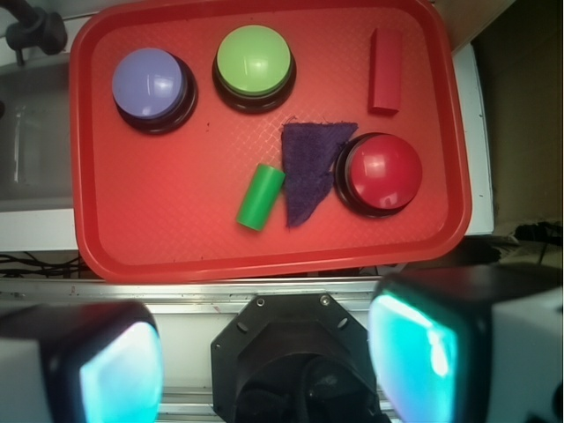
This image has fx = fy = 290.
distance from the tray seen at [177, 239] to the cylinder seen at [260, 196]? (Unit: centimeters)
Estimated: 9.5 centimeters.
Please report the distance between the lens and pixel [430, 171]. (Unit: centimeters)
Estimated at 30.1 centimeters.
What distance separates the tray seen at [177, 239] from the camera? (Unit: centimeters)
29.3 centimeters.
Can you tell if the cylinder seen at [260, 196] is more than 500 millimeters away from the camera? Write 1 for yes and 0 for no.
0
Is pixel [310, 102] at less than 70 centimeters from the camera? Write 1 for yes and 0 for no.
1
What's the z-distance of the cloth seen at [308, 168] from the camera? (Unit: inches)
Maybe 11.2 inches.
